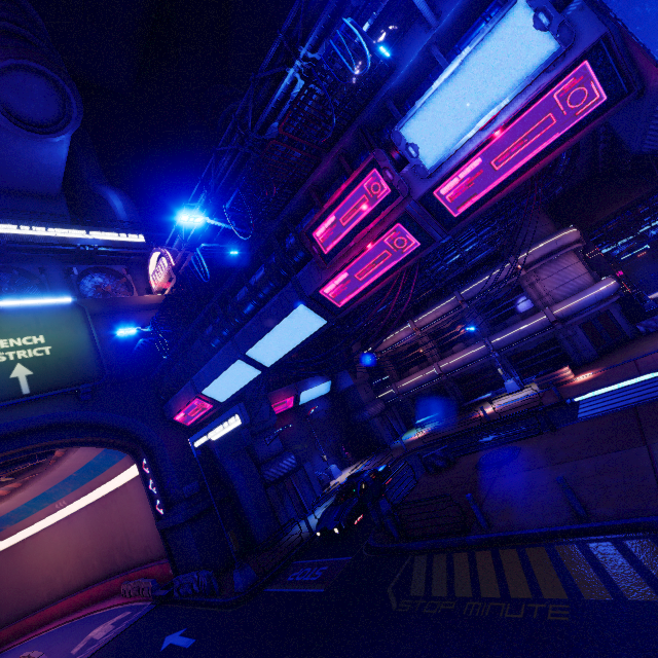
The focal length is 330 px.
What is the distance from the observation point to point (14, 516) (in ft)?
100

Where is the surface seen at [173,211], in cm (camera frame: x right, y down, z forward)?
(-2105, -1591, 4447)

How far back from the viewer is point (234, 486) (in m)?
20.1

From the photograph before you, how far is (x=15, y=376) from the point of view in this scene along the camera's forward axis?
17.0 metres

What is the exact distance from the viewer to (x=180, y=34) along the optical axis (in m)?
46.5

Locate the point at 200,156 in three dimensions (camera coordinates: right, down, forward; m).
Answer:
(-18.21, -24.50, 46.81)

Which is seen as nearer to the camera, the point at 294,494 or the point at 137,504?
the point at 294,494

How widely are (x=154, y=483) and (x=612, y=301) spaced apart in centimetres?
3397

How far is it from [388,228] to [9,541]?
45988 millimetres

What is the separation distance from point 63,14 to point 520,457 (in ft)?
236

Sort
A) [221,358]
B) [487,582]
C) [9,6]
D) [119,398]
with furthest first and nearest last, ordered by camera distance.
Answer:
[9,6]
[119,398]
[221,358]
[487,582]

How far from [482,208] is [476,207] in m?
0.16

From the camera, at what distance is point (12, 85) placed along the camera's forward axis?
2202 centimetres

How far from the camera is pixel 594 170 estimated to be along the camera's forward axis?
26.8 meters

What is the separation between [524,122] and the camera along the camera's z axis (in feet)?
25.0

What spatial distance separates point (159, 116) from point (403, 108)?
58.2 metres

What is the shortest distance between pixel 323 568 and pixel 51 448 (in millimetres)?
18703

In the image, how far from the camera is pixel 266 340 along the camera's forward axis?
14.4 m

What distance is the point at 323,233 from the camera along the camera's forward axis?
10.8 m

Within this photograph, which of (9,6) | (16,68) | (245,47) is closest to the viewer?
(16,68)

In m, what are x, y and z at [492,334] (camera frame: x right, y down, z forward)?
(13.73, 0.47, 27.55)

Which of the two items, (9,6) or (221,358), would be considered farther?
(9,6)

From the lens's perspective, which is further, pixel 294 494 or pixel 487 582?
pixel 294 494
